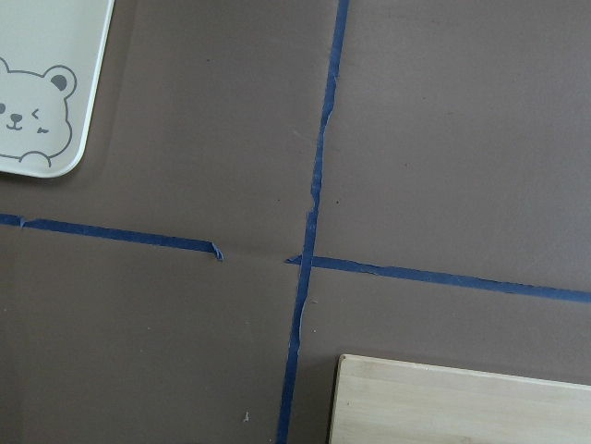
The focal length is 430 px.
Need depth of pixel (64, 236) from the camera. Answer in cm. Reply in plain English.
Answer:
It's 40.2 cm away.
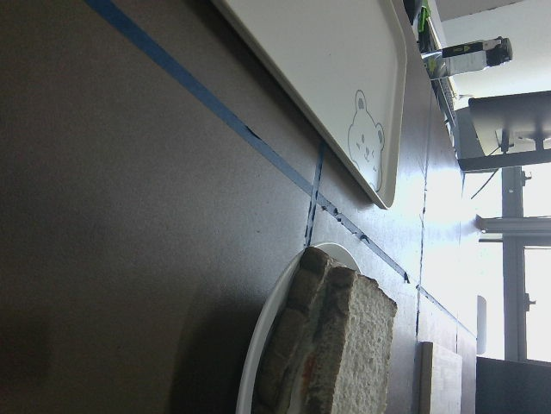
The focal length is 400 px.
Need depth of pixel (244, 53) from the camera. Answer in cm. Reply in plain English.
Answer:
It's 26.5 cm away.
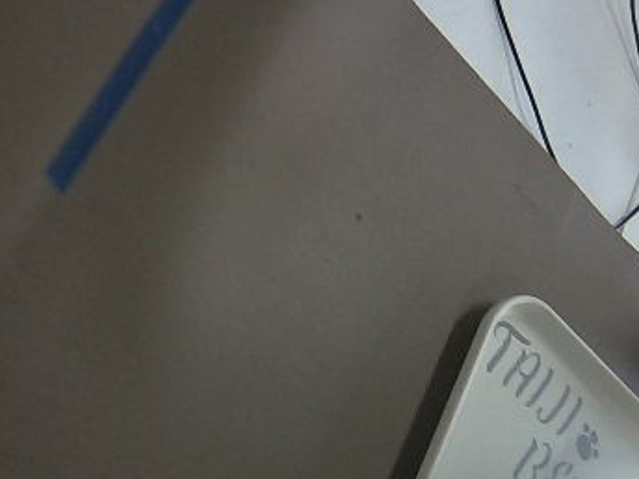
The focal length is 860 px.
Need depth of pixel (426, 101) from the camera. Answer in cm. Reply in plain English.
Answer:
It's 43.7 cm away.
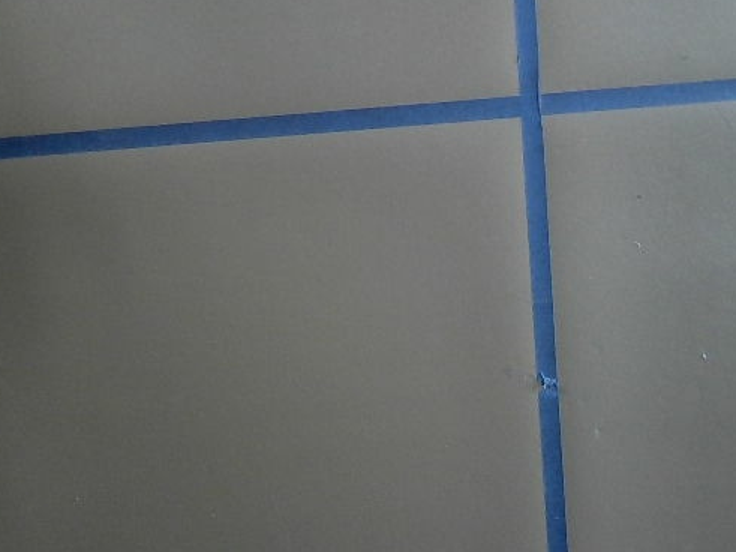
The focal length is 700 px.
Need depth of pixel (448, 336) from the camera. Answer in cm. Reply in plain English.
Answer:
It's 33.6 cm away.
